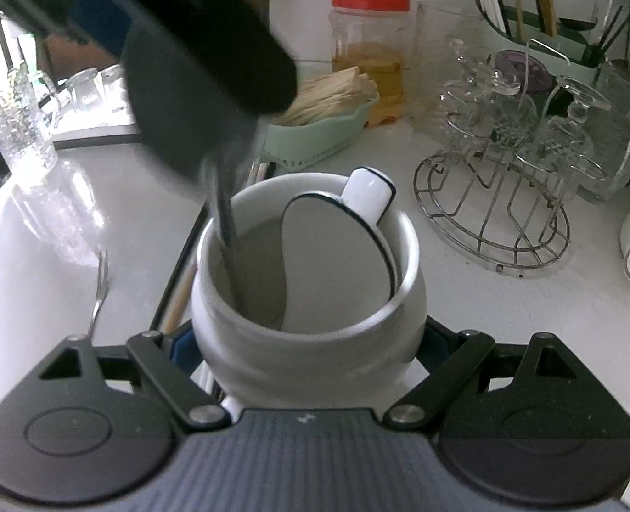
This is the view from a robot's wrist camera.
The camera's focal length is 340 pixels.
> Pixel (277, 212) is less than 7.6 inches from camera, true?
yes
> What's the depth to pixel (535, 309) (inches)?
8.8 inches
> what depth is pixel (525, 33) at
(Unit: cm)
28.3 centimeters
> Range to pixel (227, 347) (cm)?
8.5 centimeters
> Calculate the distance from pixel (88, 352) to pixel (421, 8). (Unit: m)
0.427 meters
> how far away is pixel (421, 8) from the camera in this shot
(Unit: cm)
30.2 centimeters
